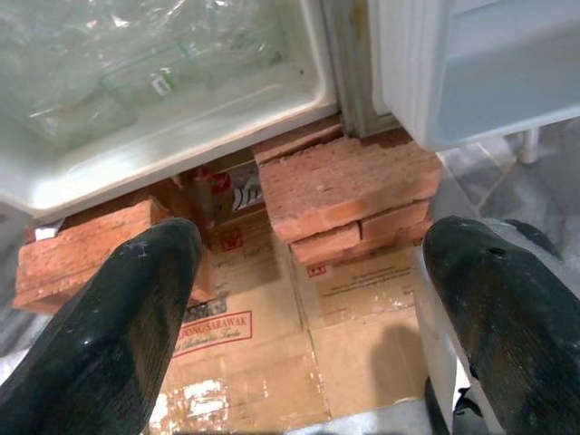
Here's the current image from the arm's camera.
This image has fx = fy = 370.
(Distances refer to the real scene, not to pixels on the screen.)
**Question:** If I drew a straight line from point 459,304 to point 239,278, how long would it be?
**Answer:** 57.0 cm

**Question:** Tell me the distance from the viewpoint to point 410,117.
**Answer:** 30.7 cm

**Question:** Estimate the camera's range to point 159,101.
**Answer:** 49.0 cm

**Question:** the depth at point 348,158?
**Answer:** 44.2 cm

